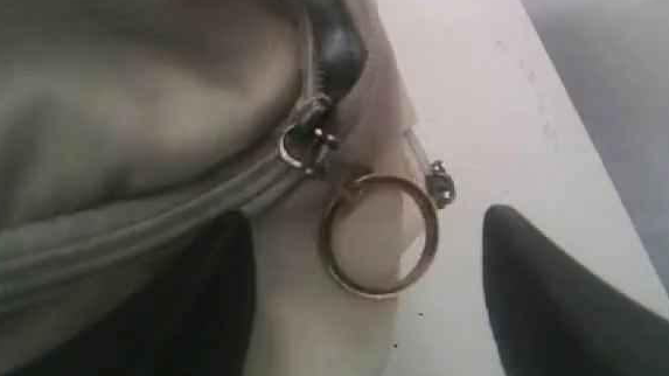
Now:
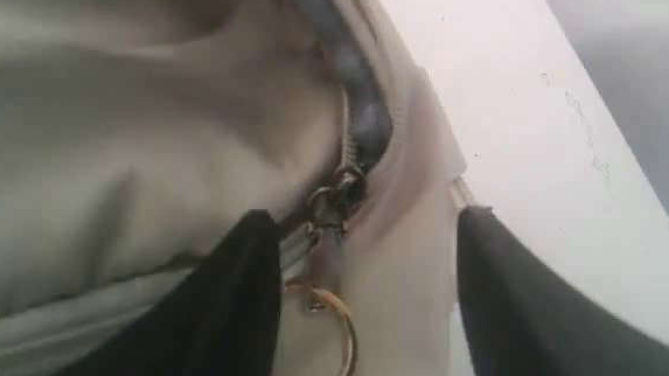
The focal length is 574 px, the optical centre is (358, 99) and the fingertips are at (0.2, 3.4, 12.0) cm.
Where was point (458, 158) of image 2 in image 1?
[409, 113]
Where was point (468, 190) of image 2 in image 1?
[417, 141]
